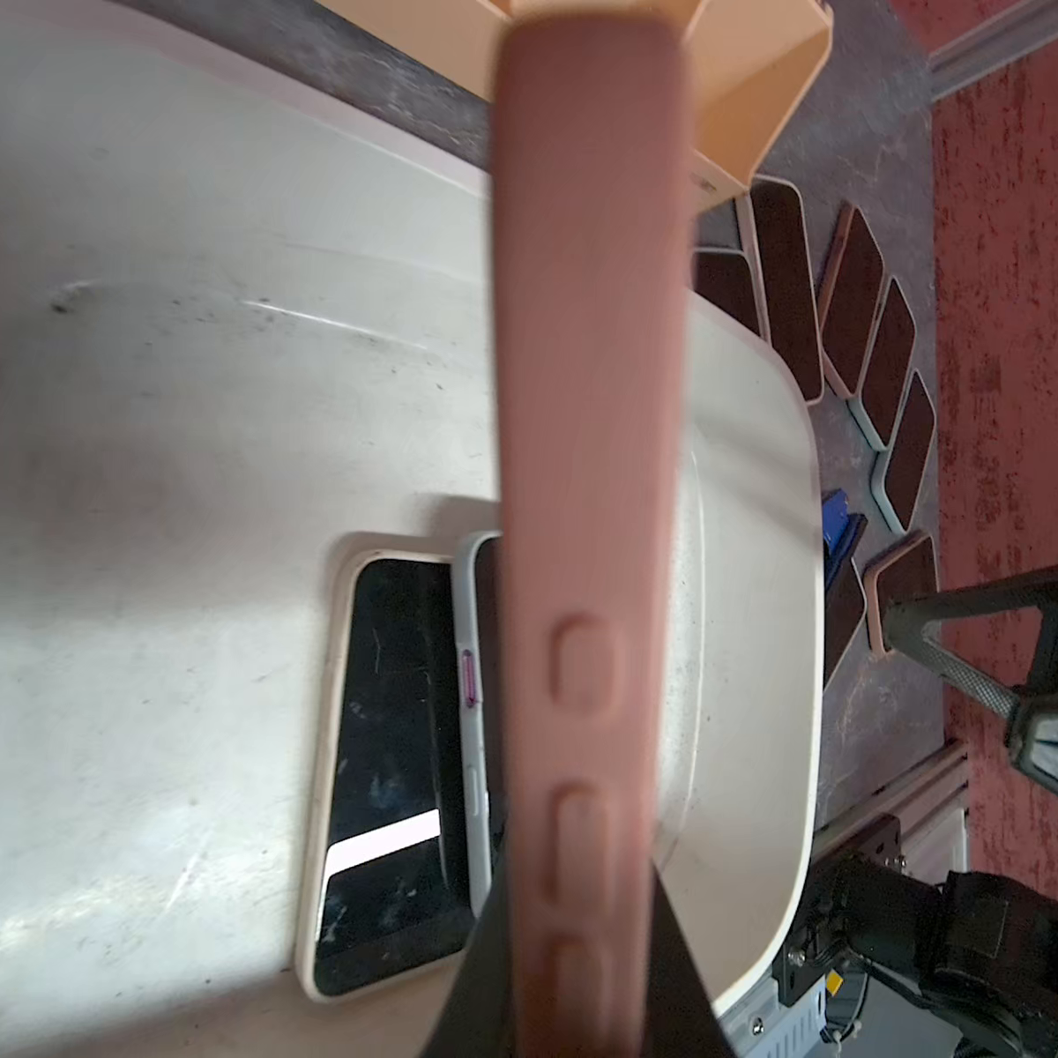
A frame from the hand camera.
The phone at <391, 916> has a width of 57 mm.
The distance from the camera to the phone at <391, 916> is 223 mm.
